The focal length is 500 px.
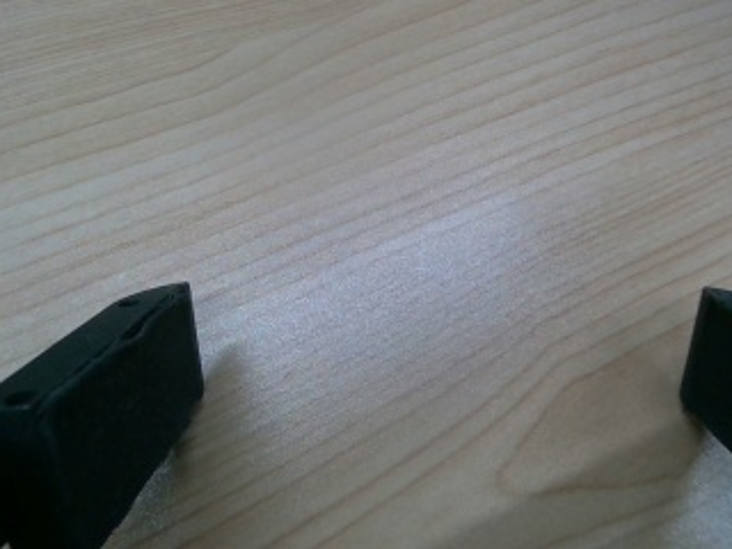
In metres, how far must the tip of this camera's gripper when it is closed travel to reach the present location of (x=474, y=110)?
0.05

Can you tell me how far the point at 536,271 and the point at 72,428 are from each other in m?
0.09

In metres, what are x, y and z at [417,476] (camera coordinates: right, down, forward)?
(0.010, 0.037, 0.091)

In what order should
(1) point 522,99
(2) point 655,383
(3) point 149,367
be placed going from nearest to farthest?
(3) point 149,367 → (2) point 655,383 → (1) point 522,99

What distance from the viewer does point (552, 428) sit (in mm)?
94

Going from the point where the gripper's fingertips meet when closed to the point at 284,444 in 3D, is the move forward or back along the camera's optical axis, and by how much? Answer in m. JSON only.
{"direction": "back", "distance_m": 0.018}

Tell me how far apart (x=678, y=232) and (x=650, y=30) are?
0.226ft

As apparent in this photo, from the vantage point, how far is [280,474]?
0.302 ft

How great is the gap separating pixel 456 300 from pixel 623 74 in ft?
0.28

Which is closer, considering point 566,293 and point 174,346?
point 174,346

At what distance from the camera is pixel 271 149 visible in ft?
0.41

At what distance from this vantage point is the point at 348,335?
10.3 centimetres

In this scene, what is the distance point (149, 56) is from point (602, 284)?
0.13 metres

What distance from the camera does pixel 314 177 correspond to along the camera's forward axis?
121 millimetres

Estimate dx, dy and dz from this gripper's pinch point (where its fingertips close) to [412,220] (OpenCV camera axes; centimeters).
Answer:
(-0.5, -1.9, 0.3)

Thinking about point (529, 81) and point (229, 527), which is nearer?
point (229, 527)

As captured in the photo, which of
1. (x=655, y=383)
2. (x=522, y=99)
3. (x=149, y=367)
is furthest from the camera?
(x=522, y=99)

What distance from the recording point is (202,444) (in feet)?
0.31

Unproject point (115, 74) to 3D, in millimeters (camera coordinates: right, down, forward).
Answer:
(-68, -55, 138)

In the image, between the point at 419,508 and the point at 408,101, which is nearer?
the point at 419,508

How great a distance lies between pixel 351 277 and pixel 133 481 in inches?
2.22

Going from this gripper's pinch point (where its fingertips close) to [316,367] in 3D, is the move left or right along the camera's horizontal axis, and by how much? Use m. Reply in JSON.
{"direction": "left", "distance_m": 0.026}

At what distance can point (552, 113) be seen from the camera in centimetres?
12.8

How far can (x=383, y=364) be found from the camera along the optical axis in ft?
0.33

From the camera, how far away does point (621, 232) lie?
0.366 ft

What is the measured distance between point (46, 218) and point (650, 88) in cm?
15.7

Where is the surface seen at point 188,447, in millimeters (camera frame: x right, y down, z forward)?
(-33, 33, 95)
